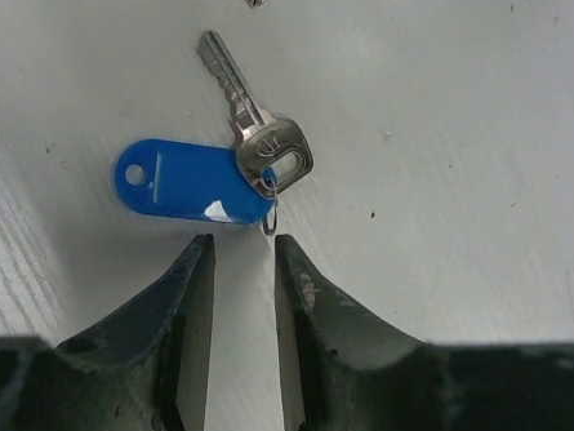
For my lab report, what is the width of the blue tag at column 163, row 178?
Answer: about 21 mm
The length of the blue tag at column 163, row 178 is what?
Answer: about 40 mm
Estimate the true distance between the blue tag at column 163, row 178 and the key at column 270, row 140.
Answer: about 35 mm
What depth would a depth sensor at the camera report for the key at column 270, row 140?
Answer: about 154 mm
